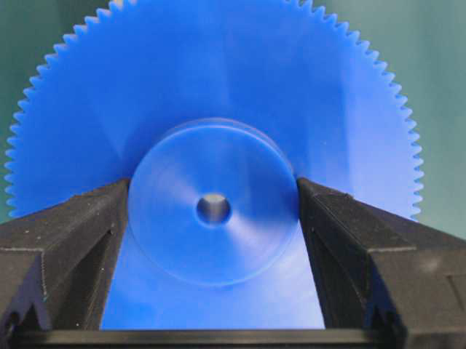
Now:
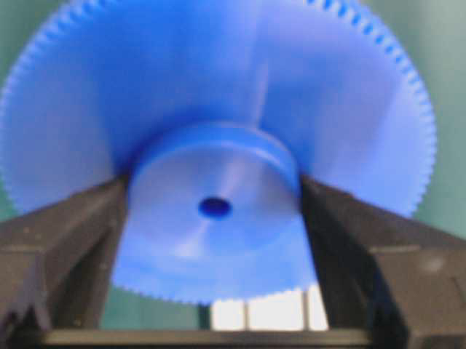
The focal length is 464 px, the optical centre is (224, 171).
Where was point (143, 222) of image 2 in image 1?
hidden
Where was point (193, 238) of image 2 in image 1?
hidden
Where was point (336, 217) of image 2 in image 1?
on the gripper
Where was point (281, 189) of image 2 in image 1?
moved
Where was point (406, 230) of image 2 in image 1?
on the gripper
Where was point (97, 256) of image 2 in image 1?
on the gripper
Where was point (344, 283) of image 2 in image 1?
on the gripper
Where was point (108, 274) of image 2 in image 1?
on the gripper
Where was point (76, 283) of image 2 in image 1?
on the gripper
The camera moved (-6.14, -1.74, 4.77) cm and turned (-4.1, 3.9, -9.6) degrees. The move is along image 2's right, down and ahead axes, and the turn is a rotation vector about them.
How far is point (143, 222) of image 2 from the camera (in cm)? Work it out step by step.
In image 1: hidden, so can't triangulate
Depth by eye ~ 16.8 cm
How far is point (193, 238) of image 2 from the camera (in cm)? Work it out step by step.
In image 1: hidden, so can't triangulate
Depth by eye ~ 17.3 cm
